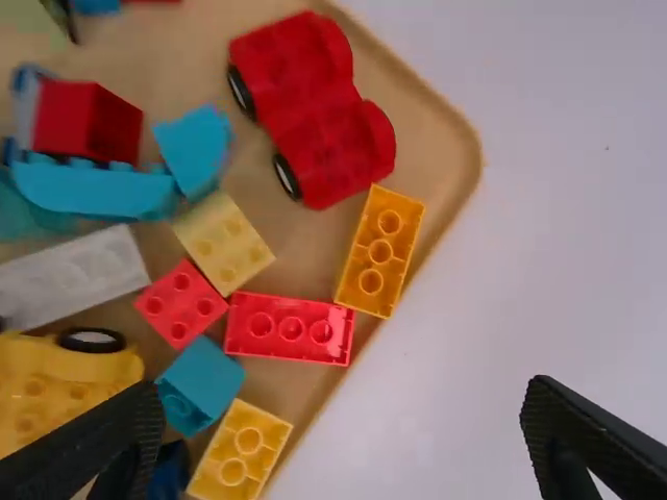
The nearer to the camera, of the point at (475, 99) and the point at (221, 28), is the point at (221, 28).
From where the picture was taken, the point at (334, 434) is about 23 cm away.
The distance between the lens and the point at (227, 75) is 20 cm.
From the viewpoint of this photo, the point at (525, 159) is 26 cm away.
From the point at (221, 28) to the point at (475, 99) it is 16 cm.
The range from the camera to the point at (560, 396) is 8 cm.
